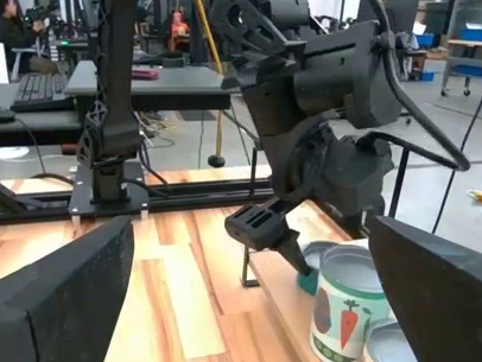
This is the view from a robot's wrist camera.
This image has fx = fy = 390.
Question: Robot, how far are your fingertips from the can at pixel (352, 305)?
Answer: 0.219 m

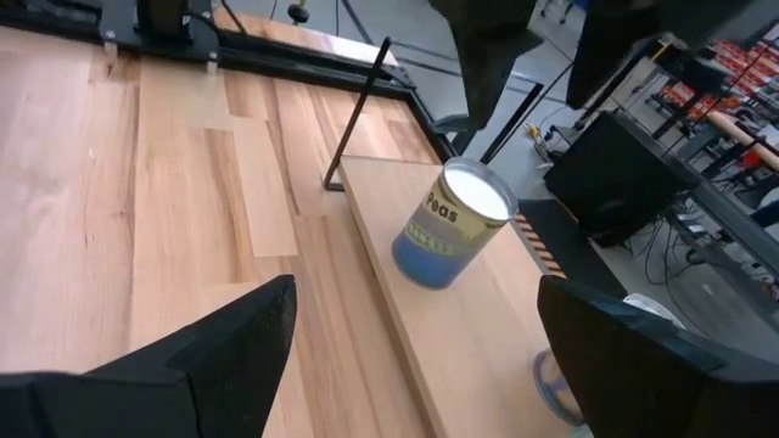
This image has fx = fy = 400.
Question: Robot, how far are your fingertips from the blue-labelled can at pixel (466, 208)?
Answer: 0.187 m

